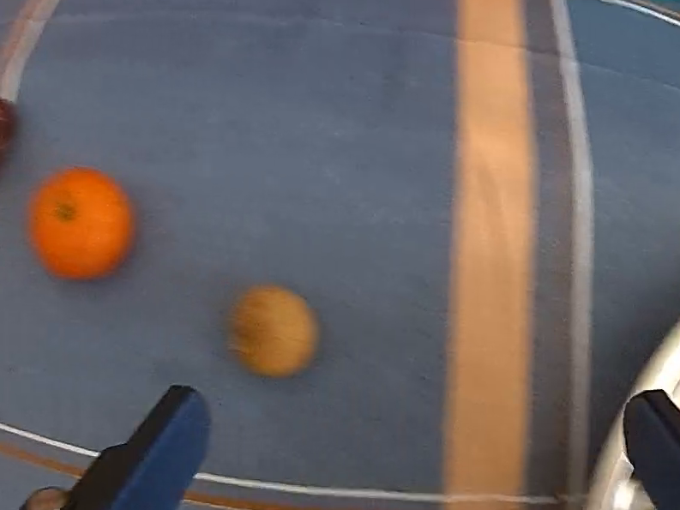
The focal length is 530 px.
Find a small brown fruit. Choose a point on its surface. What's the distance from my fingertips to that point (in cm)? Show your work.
Where the fingertips would meet: pixel (410, 374), depth ≈ 13.1 cm
Small brown fruit: pixel (272, 322), depth ≈ 14.5 cm
Ahead = object depth - fingertip depth = 14.5 - 13.1 = 1.4 cm
Right of the fingertips ≈ -3.9 cm
Down from the fingertips ≈ -1.1 cm
Straight-line distance = sqrt(ahead^2 + right^2 + down^2) = sqrt(1.4^2 + (-3.9)^2 + (-1.1)^2) = 4.3 cm
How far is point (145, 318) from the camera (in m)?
0.16
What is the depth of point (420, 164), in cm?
18.2
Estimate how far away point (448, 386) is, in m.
0.16
